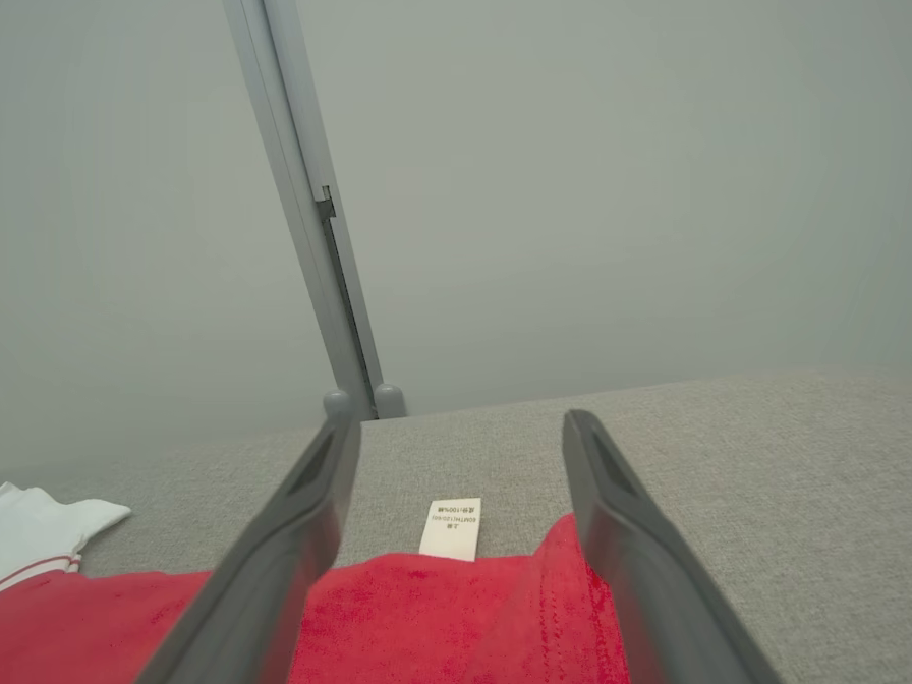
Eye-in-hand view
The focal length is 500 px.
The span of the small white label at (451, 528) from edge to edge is 25 mm.
